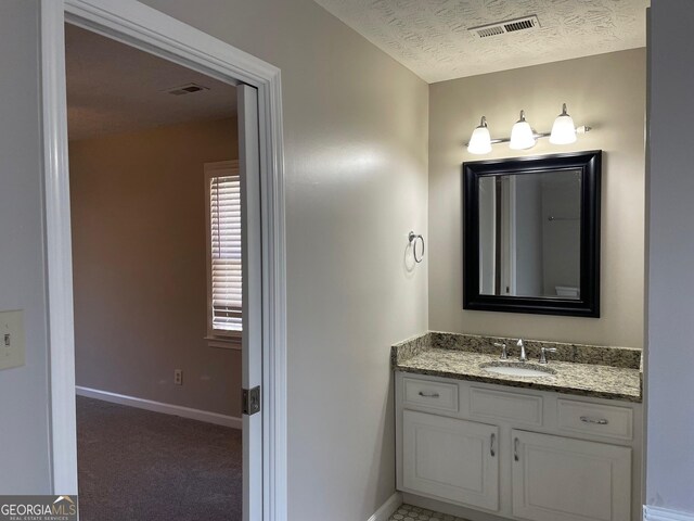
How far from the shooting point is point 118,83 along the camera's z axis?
3080mm

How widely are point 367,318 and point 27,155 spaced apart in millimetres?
1750

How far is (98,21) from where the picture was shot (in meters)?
1.31

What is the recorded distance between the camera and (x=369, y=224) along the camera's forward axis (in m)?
2.60

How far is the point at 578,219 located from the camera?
2891 mm

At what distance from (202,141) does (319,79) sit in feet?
7.43

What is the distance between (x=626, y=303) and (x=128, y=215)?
392 cm

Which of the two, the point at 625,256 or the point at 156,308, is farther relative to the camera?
the point at 156,308

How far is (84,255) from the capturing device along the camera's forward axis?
490cm

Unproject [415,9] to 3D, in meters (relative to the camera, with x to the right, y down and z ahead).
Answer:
(0.30, -1.08, 2.23)

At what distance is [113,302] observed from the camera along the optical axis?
471cm

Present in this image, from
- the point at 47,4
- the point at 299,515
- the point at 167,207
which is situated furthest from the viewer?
the point at 167,207

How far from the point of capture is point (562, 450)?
2492mm

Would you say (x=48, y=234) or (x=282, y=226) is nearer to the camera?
(x=48, y=234)

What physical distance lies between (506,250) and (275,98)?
179 centimetres

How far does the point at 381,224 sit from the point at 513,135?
0.93 metres

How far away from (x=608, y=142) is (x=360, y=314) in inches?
65.0

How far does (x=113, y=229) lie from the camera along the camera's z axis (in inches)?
185

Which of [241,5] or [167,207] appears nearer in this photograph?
[241,5]

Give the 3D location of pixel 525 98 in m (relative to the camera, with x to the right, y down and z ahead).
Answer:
(1.04, -0.95, 3.03)

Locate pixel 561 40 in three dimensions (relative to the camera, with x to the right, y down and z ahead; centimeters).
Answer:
(108, -111, 262)

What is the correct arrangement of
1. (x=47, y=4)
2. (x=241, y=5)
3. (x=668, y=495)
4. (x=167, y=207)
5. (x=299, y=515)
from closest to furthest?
(x=47, y=4), (x=668, y=495), (x=241, y=5), (x=299, y=515), (x=167, y=207)

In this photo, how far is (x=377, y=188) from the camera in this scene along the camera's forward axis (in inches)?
105
